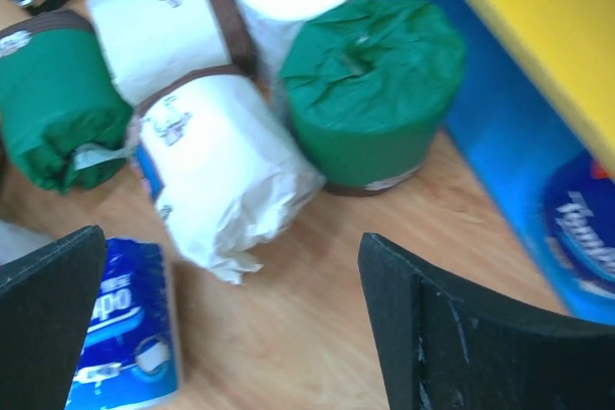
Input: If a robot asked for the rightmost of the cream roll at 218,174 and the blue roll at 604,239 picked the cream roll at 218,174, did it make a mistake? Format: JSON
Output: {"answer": "yes"}
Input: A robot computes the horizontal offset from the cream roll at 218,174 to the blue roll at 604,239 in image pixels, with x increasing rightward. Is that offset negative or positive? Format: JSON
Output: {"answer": "positive"}
